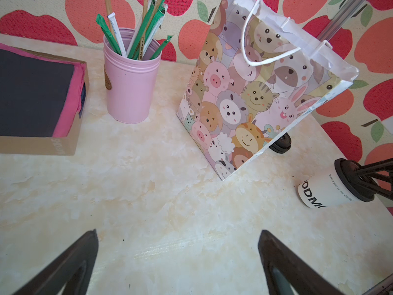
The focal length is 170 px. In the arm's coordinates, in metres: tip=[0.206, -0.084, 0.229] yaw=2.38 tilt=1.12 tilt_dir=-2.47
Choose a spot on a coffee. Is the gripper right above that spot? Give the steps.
Coffee: pixel (321, 189)
Going straight down, the gripper lands at: (137, 263)
Offset right in the picture ~ 0.391 m
Offset up in the picture ~ 0.129 m
Picture right, in the arm's axes = (cos(yaw), sin(yaw)) = (cos(2.38), sin(2.38)) = (-0.724, 0.690)
Picture up, in the arm's axes = (-sin(yaw), cos(yaw)) = (-0.690, -0.724)
Move = offset right * picture right + offset up * picture up = 0.391 * (-0.724, 0.690) + 0.129 * (-0.690, -0.724) = (-0.372, 0.176) m
Goal = tip + move = (0.206, -0.084) + (-0.372, 0.176) = (-0.166, 0.092) m
Distance to move = sqrt((-0.372)**2 + 0.176**2) = 0.412 m
Lined up (within 0.02 m)? 0.412 >= 0.02, so no
